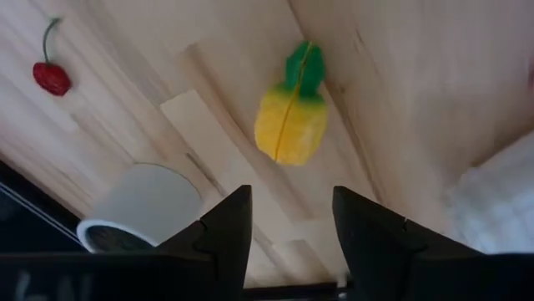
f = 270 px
the green stem relative offset (hand frame) (centimeters) = left 16.9 / up 8.0 / forward 12.4
the yellow toy pineapple at (289,125) distance along gripper axis (centimeters) = 7.0
